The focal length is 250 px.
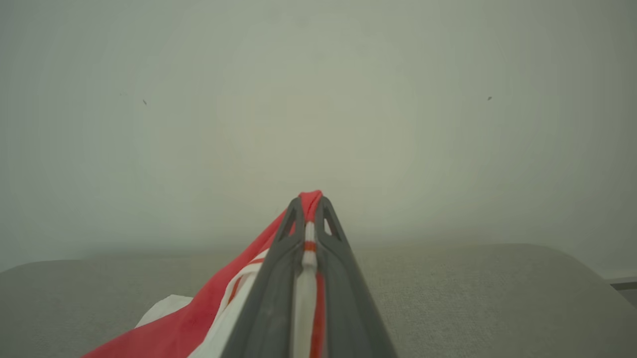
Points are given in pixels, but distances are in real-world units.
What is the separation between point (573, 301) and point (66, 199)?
966mm

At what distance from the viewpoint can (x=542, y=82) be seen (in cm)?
35.5

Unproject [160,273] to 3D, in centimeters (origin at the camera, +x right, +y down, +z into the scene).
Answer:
(-28.0, 13.2, 42.4)

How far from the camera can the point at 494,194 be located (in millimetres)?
455

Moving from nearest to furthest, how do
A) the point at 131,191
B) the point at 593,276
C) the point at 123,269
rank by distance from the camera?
the point at 593,276 → the point at 123,269 → the point at 131,191

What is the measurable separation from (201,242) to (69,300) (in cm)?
24.8

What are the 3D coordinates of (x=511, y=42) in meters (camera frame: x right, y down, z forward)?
(0.272, -0.221, 0.335)

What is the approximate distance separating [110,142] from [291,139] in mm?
370

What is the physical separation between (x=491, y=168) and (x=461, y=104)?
0.14m

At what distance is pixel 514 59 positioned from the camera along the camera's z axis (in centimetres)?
34.5

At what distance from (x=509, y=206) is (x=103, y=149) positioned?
81.6 cm

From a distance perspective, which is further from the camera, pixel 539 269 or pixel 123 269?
pixel 123 269

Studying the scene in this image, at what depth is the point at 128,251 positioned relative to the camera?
62.9cm

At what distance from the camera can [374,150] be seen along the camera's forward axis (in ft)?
1.42

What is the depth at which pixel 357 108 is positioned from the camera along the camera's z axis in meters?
0.40

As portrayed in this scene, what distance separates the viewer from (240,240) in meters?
0.57

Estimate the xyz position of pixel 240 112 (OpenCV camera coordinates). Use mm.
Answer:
(-138, -149, 423)

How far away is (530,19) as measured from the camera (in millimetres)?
317

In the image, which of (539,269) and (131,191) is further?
(131,191)

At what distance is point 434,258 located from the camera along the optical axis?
0.38 m

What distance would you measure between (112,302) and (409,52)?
59.2 cm

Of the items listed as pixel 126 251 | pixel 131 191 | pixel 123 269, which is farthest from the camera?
pixel 126 251

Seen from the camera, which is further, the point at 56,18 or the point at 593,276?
the point at 56,18
